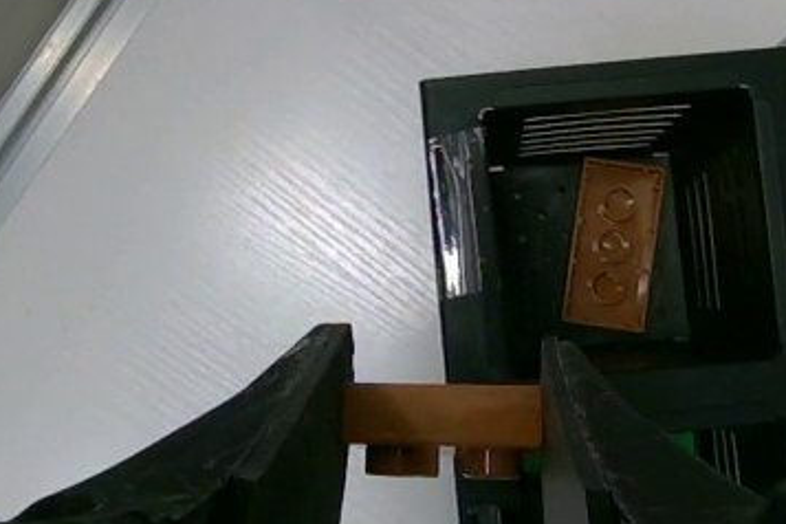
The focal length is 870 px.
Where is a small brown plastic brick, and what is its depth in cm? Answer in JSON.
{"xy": [619, 194], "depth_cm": 33.6}
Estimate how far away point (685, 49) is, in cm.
37.1
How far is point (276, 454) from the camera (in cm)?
9.2
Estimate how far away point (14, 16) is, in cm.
38.9
